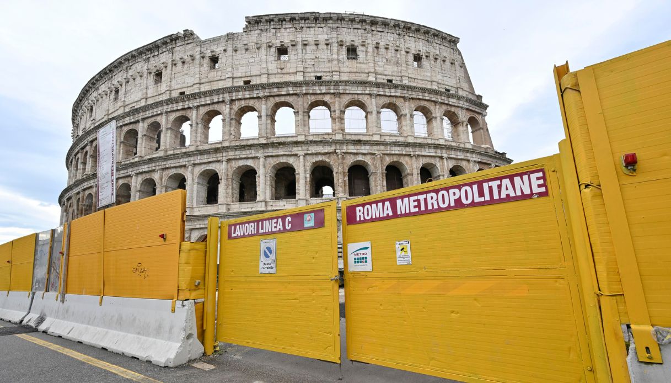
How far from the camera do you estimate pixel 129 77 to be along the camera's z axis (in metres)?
26.7

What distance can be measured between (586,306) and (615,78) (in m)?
2.09

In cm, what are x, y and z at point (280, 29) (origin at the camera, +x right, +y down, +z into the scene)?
(-429, -1260, 2389)

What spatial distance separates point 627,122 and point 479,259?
6.00 feet

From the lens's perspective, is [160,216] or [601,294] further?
[160,216]

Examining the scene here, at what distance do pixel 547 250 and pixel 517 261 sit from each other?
29 cm

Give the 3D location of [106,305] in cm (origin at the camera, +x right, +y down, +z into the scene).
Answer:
(-513, 255, 688)

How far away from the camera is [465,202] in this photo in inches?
144

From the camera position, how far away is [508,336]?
3.19 m

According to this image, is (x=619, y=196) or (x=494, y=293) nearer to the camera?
(x=619, y=196)

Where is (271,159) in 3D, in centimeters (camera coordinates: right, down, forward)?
(-444, -220, 2130)

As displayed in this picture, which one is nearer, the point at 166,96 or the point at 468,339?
the point at 468,339

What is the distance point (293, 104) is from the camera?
73.2 ft

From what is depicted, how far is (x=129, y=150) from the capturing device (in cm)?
2594

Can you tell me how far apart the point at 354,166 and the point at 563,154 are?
2066cm

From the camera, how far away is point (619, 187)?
8.50 ft

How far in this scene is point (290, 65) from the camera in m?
23.3

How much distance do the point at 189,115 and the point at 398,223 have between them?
23.4 metres

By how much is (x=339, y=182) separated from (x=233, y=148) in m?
7.81

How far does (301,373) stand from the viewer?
4648 mm

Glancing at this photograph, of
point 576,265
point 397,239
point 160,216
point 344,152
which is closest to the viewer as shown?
point 576,265

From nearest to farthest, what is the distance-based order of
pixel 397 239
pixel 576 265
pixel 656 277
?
pixel 656 277 < pixel 576 265 < pixel 397 239

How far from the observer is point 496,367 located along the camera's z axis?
127 inches
